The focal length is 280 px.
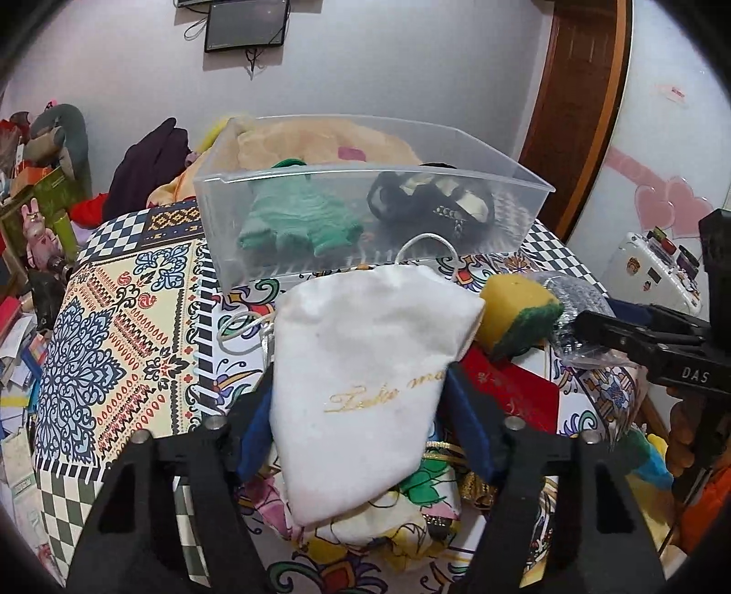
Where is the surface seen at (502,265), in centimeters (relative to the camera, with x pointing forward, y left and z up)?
(21.9, -11.7, 2.5)

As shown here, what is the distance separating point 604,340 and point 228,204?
0.226 m

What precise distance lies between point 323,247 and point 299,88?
1.501 metres

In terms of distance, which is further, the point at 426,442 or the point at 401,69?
the point at 401,69

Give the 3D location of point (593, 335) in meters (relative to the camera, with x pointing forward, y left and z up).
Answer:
(0.134, -0.144, -0.025)

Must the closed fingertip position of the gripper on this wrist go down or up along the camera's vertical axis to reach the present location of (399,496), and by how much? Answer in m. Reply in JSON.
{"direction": "down", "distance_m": 0.039}

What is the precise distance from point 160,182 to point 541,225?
0.829 meters

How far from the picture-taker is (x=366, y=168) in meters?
0.133

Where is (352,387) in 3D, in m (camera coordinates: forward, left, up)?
(0.099, 0.005, -0.034)

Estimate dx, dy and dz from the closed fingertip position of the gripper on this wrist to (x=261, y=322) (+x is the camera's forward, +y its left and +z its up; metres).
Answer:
(0.019, 0.058, 0.020)

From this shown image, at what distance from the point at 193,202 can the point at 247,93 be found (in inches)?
52.94

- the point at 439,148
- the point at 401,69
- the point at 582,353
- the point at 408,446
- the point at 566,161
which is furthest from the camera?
the point at 566,161

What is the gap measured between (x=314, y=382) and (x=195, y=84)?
5.257 ft

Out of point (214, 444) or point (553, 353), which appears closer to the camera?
point (214, 444)

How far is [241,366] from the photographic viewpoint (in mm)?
129

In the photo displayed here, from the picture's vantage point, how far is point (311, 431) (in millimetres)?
86

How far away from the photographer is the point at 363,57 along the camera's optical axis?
44.84 inches

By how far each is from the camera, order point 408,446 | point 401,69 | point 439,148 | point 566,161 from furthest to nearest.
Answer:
point 566,161, point 401,69, point 439,148, point 408,446

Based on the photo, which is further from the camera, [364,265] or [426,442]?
[364,265]

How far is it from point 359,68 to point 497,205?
5.114 ft

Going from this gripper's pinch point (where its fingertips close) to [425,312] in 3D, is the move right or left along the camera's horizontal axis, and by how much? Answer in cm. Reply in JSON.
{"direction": "right", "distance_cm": 2.5}

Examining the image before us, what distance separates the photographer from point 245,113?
45.31 inches

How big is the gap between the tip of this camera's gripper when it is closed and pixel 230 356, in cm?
7.0

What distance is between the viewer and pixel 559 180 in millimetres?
1580

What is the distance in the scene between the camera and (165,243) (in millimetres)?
189

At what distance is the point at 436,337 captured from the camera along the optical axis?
113 mm

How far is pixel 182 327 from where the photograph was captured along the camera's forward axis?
0.454 feet
